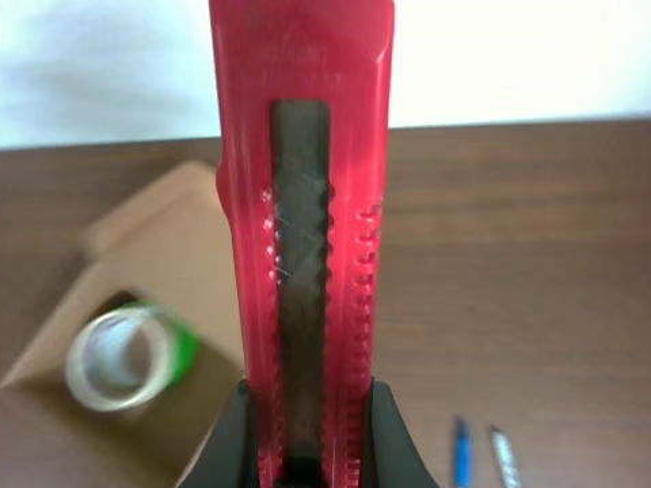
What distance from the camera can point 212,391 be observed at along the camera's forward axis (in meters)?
0.463

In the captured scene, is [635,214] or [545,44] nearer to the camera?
[545,44]

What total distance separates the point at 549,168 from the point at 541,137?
0.041m

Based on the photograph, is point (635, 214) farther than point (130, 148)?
No

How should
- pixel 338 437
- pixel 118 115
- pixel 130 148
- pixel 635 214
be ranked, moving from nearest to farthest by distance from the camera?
pixel 338 437 → pixel 635 214 → pixel 118 115 → pixel 130 148

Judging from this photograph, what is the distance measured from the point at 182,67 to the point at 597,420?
53.3 centimetres

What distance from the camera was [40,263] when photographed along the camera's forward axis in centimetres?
52.6

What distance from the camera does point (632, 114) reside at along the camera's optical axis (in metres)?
0.508

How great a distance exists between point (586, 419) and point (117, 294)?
1.580ft

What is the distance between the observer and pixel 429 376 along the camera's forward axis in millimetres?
449

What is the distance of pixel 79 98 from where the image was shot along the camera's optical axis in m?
0.484

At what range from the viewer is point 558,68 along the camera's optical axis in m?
0.437

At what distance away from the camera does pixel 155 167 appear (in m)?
0.555

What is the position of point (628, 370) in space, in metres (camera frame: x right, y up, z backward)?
(0.296, -0.124, -0.435)

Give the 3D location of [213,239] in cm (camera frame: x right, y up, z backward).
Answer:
(-12.1, 0.5, -47.4)

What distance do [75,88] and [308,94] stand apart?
51.5cm

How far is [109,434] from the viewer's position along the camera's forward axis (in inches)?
17.77
